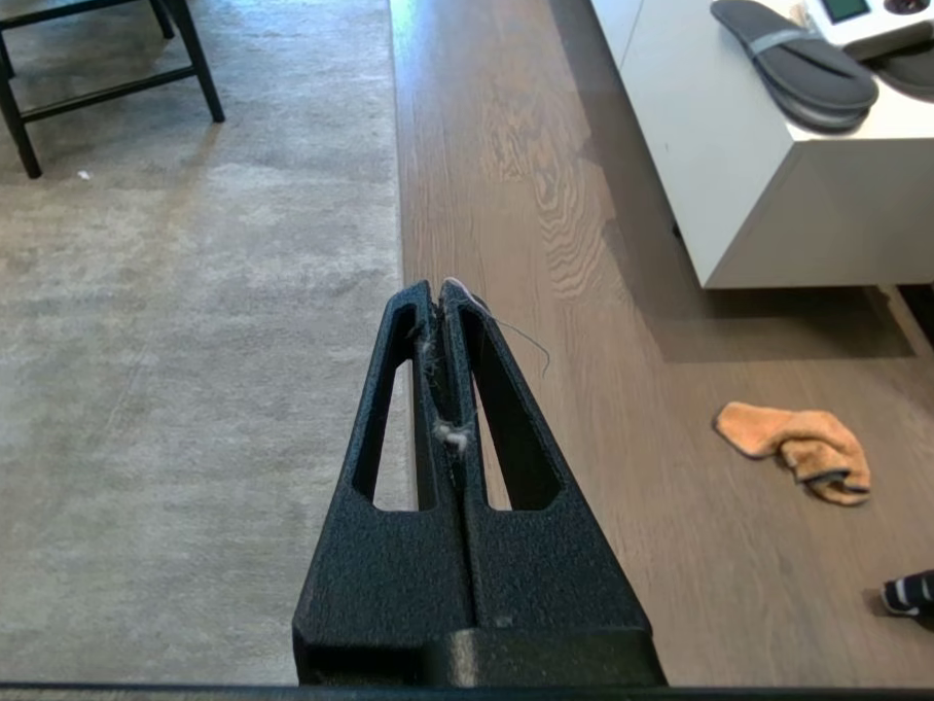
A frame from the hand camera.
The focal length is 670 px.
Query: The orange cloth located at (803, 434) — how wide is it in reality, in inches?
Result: 3.8 inches
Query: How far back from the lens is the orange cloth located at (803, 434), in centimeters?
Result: 99.6 centimeters
